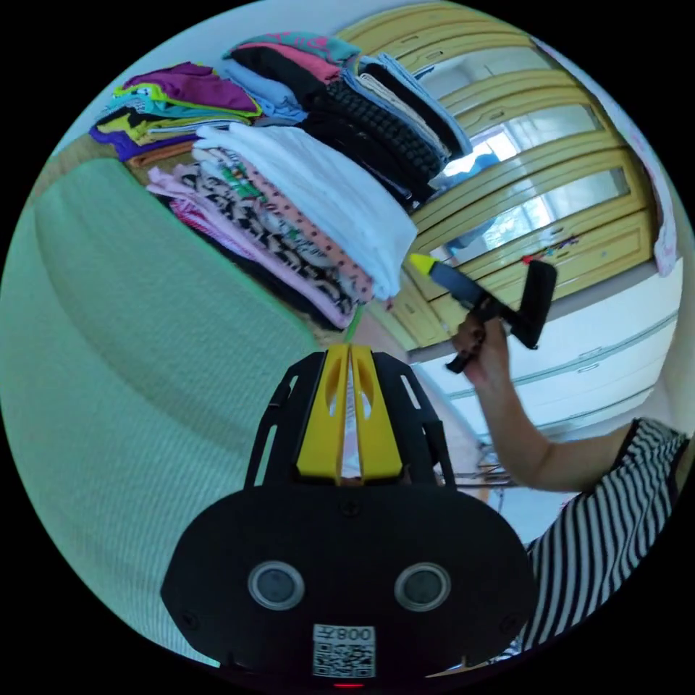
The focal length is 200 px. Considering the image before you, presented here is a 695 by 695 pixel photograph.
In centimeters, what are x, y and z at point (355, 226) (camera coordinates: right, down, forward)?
(0.7, -20.4, 28.9)

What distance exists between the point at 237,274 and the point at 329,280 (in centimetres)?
15.1

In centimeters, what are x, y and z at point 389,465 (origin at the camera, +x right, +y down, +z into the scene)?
(1.3, 3.8, 6.3)

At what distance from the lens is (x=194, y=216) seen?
0.23m

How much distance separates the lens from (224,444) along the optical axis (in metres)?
0.21

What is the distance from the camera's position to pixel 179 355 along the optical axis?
20.1 cm

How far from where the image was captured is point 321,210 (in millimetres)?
265

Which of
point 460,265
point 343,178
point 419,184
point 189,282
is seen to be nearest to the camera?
point 189,282

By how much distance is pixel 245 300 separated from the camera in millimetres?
286

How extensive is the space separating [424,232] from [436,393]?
166.3 centimetres

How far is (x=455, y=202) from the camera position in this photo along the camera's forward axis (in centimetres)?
80.0

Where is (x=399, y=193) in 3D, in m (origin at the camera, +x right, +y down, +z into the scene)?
(0.146, -0.475, 0.484)

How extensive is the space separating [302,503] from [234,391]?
0.24 m

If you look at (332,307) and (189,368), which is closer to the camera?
(189,368)

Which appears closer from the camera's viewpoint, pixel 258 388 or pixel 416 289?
pixel 258 388

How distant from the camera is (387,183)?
46.9 cm

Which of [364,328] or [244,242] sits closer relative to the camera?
[244,242]

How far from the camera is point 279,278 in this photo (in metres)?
0.31

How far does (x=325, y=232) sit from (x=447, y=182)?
1017 mm

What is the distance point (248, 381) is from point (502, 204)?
4.298ft

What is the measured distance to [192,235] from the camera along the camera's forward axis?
23.9 cm

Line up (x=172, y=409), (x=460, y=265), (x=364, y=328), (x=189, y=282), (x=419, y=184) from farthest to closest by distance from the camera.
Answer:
(x=364, y=328), (x=460, y=265), (x=419, y=184), (x=189, y=282), (x=172, y=409)

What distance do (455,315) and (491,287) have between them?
0.33 m
